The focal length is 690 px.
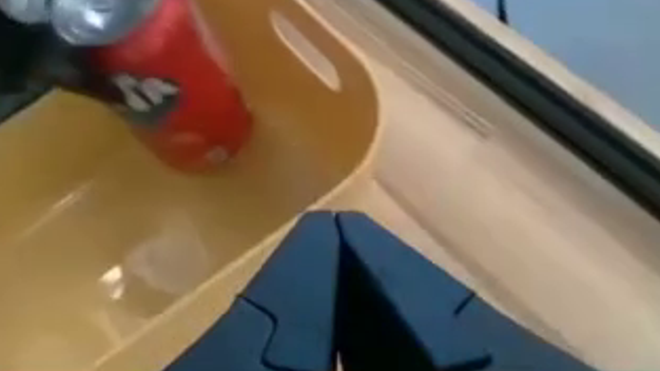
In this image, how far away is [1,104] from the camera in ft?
0.758

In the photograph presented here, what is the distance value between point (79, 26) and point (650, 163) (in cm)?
30.8

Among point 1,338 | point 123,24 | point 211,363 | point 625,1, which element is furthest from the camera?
point 625,1

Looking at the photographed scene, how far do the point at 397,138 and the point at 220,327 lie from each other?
1.205ft

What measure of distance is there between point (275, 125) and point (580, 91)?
0.601 feet

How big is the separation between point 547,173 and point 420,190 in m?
0.073

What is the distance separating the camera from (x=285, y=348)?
0.065 metres

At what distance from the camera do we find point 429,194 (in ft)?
1.342

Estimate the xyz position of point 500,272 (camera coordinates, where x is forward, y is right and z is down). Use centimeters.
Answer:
(38.3, 9.1, 4.6)

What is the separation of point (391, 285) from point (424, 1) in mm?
410

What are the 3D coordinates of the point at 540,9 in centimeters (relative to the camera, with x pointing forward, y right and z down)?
(152.5, 46.5, -39.3)

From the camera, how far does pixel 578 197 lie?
0.398 meters

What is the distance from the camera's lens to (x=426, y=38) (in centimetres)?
46.1

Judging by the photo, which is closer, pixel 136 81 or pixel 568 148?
pixel 136 81

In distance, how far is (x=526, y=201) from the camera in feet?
1.312

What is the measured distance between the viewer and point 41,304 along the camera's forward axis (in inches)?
15.76

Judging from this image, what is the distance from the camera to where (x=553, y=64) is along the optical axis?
1.408 ft

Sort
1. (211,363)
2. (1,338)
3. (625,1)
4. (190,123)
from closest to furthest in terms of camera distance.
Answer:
1. (211,363)
2. (190,123)
3. (1,338)
4. (625,1)

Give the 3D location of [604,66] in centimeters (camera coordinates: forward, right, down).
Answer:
(143.7, 56.2, -24.9)

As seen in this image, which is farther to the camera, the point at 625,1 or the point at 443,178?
the point at 625,1

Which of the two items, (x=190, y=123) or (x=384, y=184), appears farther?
(x=384, y=184)

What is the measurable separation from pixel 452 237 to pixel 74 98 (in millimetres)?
234

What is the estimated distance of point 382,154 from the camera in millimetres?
425
